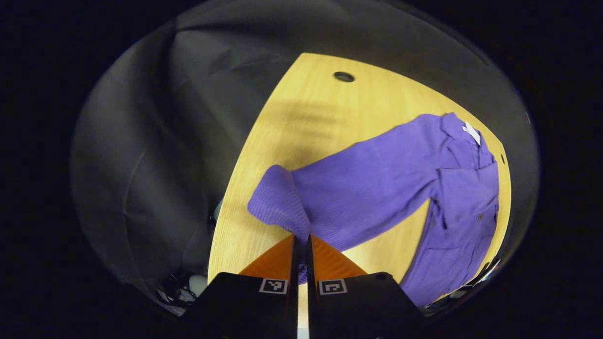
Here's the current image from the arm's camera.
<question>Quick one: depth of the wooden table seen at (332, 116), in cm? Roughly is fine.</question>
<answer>26 centimeters, roughly.</answer>
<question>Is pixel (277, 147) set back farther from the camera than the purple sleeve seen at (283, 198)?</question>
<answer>Yes</answer>
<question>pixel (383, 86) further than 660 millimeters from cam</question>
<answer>No</answer>
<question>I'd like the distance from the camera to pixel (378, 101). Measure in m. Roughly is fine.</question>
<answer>Roughly 0.28 meters from the viewpoint.</answer>
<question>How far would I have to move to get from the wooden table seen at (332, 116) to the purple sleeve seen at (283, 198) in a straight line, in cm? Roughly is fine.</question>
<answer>Roughly 19 centimeters.</answer>
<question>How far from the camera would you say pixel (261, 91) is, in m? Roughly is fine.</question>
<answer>About 0.54 meters.</answer>
